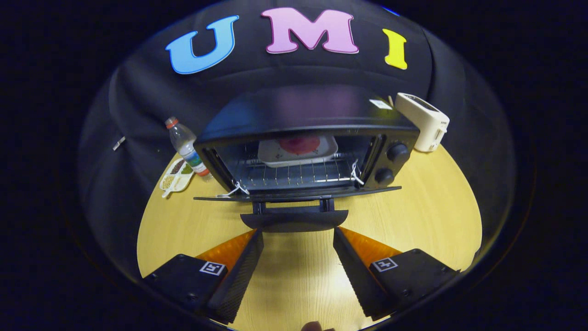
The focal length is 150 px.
Say which is more distant from the camera: the small tray @ (176, 177) or the point at (336, 65).
(A) the small tray @ (176, 177) (B) the point at (336, 65)

B

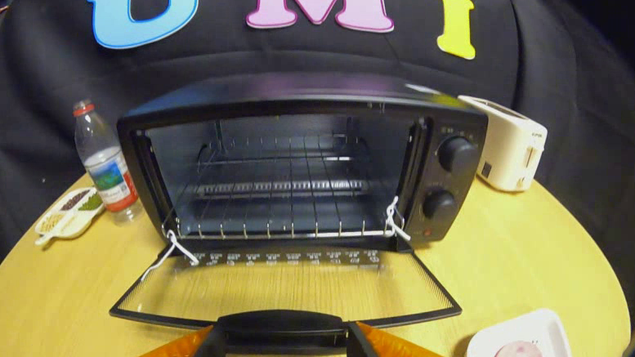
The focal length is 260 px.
Say which is more distant from the camera: the small snack dish @ (69, 211) or the point at (365, 28).
(A) the point at (365, 28) (B) the small snack dish @ (69, 211)

A

